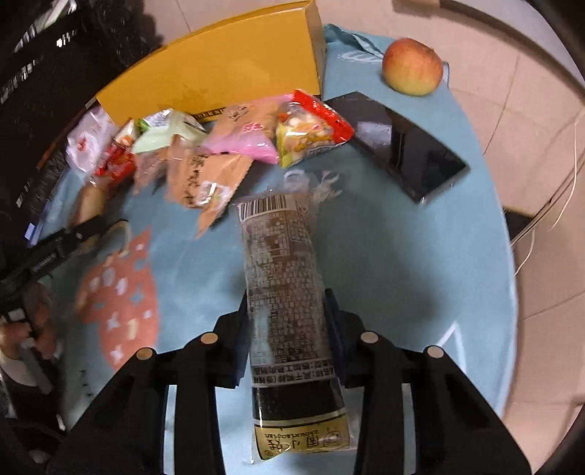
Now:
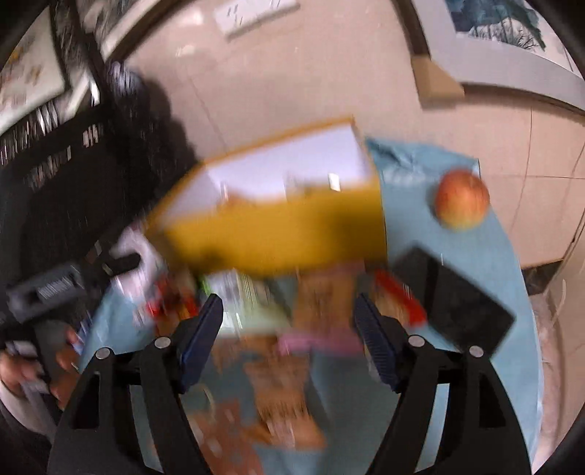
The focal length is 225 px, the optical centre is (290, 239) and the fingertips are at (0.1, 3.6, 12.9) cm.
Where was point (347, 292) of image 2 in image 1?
[268, 112]
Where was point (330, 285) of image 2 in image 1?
[252, 106]
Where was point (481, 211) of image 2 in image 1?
[431, 75]
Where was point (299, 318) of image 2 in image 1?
[218, 130]
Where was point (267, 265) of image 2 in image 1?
[201, 102]
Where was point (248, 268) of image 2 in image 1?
[184, 107]
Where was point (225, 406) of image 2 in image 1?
[138, 235]
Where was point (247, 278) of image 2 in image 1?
[180, 112]
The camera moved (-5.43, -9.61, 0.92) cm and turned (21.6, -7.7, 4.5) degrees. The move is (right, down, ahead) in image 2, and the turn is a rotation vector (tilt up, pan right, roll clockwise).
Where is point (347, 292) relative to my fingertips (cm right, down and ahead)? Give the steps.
Match in image 1: (268, 112)
Lens distortion: too large to triangulate
Estimated depth ≈ 20.8 cm
Right of the camera ≈ 5.5 cm
Down from the camera ≈ 5.1 cm
Offset = (right, down, depth) - fingertips = (5.5, 5.1, 20.8) - (0.1, 3.6, 12.9) = (5.4, 1.5, 7.9) cm
Between the fingers? no
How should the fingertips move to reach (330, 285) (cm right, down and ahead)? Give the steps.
Match in image 1: (252, 106)
Lens distortion: too large to triangulate
Estimated depth ≈ 22.0 cm
Right of the camera ≈ 4.0 cm
Down from the camera ≈ 4.7 cm
Offset = (right, down, depth) - fingertips = (4.0, 4.7, 22.0) - (0.1, 3.6, 12.9) = (3.9, 1.1, 9.1) cm
Between the fingers? no
